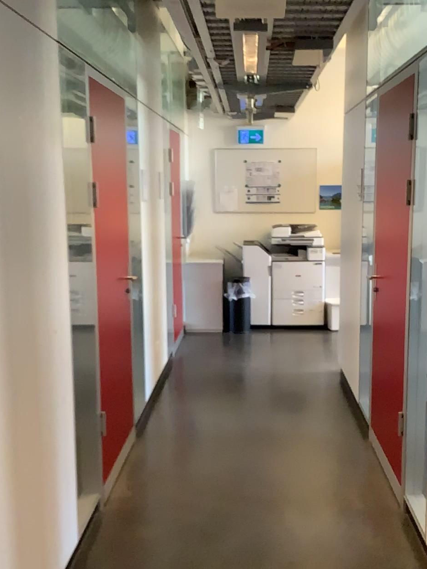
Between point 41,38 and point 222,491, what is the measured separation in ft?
7.81

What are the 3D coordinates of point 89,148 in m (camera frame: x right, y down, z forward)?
(-0.58, -0.64, 3.46)

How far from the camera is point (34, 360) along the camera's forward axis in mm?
2601

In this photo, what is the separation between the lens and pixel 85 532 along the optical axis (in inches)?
132

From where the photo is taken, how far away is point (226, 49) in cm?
380

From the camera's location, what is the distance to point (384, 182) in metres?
3.61

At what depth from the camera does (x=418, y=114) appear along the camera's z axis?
325 centimetres

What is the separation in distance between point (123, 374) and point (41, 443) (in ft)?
3.75

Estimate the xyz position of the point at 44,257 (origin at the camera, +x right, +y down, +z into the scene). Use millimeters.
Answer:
(-611, -96, 2687)

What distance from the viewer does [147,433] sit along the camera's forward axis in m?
4.78

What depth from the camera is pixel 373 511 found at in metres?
3.56

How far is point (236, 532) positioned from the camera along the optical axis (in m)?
3.37

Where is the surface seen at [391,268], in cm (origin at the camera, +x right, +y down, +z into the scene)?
(89, -8, 364)

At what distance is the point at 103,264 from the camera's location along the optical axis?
11.6ft
